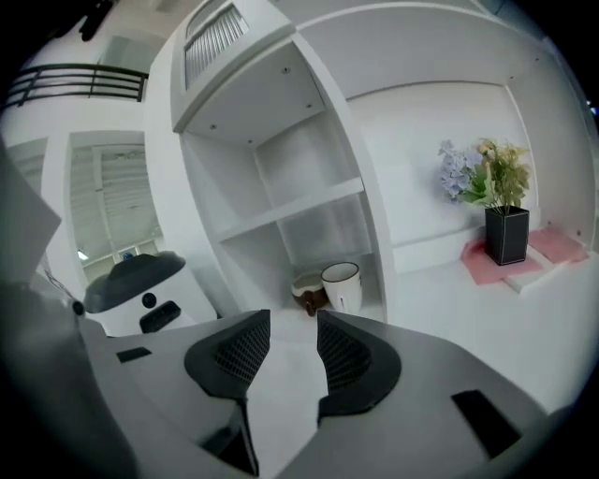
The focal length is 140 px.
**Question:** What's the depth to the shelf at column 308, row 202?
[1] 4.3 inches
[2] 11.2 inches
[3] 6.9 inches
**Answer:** [3]

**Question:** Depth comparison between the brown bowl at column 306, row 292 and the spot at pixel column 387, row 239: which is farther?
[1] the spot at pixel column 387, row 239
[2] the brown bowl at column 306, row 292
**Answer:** [2]

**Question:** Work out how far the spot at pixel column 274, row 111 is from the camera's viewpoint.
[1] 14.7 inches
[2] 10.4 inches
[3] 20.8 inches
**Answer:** [2]

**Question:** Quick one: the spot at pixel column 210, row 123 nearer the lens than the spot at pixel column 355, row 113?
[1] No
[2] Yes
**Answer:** [2]

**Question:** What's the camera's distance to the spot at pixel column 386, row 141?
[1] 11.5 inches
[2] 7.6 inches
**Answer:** [1]

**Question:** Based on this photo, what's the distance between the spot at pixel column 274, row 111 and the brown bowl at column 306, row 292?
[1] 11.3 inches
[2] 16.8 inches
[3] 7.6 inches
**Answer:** [2]

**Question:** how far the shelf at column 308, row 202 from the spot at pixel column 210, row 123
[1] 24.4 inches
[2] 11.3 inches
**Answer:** [2]

